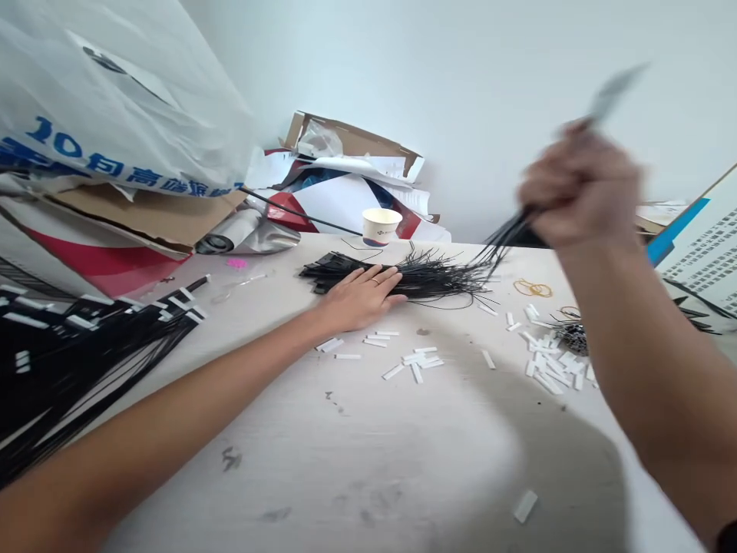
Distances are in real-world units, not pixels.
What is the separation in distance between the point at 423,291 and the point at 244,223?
0.347 m

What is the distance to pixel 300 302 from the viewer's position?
0.348 metres

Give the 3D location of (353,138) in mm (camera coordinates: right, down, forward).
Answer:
(-52, -631, 863)

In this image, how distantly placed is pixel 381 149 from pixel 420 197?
0.261 m

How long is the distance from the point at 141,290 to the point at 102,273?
58mm

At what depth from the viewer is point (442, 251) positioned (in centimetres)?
50.1

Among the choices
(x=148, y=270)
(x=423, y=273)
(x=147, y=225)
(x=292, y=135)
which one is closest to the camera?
(x=147, y=225)

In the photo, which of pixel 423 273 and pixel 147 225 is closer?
pixel 147 225

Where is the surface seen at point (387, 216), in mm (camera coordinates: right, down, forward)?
(34, -146, 456)

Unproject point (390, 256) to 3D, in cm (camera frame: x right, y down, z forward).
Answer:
(4.1, -4.9, 46.5)

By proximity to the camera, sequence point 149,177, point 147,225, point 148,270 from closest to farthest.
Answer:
point 149,177 → point 147,225 → point 148,270

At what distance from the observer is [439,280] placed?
0.417m

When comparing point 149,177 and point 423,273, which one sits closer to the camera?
point 149,177

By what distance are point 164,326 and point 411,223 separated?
2.637 ft

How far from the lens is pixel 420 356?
11.72 inches

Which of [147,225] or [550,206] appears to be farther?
[147,225]

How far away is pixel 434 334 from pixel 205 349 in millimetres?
279

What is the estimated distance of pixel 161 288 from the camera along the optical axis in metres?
0.343

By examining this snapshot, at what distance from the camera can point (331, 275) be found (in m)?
0.388

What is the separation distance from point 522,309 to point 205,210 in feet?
1.693

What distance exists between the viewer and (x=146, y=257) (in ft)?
1.031

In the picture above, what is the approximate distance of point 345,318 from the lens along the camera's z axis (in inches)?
11.34

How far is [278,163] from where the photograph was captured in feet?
2.507
